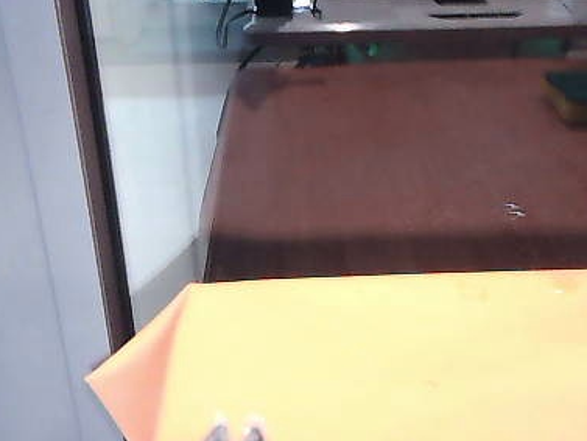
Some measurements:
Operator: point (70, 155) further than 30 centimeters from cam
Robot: yes
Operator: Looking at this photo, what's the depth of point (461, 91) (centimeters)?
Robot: 87.5 centimeters
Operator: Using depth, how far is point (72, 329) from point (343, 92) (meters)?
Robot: 0.486 meters
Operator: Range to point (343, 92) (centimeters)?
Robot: 88.1 centimeters
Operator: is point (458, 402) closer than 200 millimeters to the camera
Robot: no
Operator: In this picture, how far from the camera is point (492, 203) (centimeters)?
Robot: 61.4 centimeters
